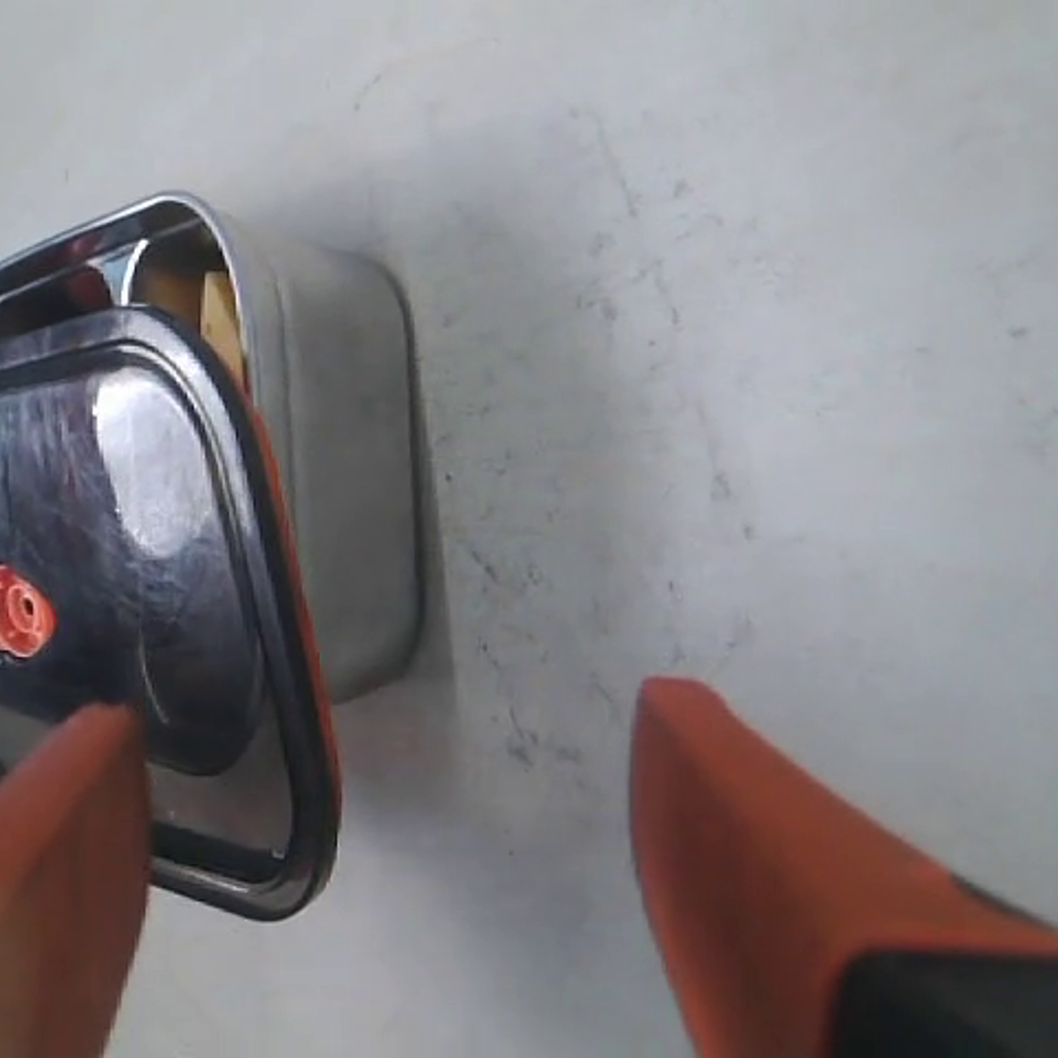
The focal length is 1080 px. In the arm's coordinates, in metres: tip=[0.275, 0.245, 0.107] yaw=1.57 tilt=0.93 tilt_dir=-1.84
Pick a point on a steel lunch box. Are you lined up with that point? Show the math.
Steel lunch box: pixel (342, 419)
Spot straight below the gripper: (924, 625)
Offset right in the picture ≈ -0.136 m
Offset up in the picture ≈ 0.028 m
Picture right, in the arm's axes = (cos(yaw), sin(yaw)) = (cos(1.57), sin(1.57)) = (0.001, 1.000)
Picture up, in the arm's axes = (-sin(yaw), cos(yaw)) = (-1.000, 0.001)
Move = offset right * picture right + offset up * picture up = -0.136 * (0.001, 1.000) + 0.028 * (-1.000, 0.001) = (-0.028, -0.136) m
Goal = tip + move = (0.275, 0.245) + (-0.028, -0.136) = (0.247, 0.109) m
Length of the move = sqrt((-0.028)^2 + (-0.136)^2) = 0.139 m
Lined up (within 0.02 m)? 0.139 >= 0.02, so no
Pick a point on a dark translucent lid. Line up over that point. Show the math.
Dark translucent lid: pixel (100, 552)
Spot straight below the gripper: (924, 625)
Offset right in the picture ≈ -0.157 m
Offset up in the picture ≈ -0.004 m
Picture right, in the arm's axes = (cos(yaw), sin(yaw)) = (cos(1.57), sin(1.57)) = (0.001, 1.000)
Picture up, in the arm's axes = (-sin(yaw), cos(yaw)) = (-1.000, 0.001)
Move = offset right * picture right + offset up * picture up = -0.157 * (0.001, 1.000) + (-0.004) * (-1.000, 0.001) = (0.004, -0.157) m
Goal = tip + move = (0.275, 0.245) + (0.004, -0.157) = (0.279, 0.088) m
Length of the move = sqrt(0.004^2 + (-0.157)^2) = 0.157 m
Lined up before moving (within 0.02 m)? 0.157 >= 0.02, so no
